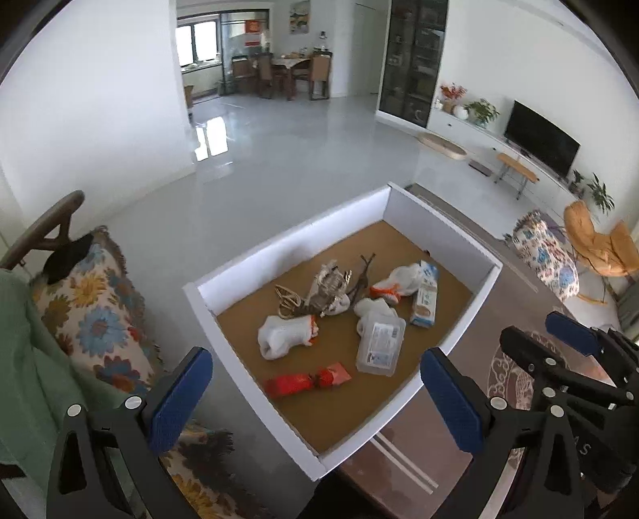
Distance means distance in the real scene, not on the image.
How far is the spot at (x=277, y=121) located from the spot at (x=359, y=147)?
1.20 m or so.
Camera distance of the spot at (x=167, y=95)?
The camera is 1.20 m from the spot at (x=167, y=95).
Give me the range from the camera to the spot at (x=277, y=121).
Approximately 2.79 m.
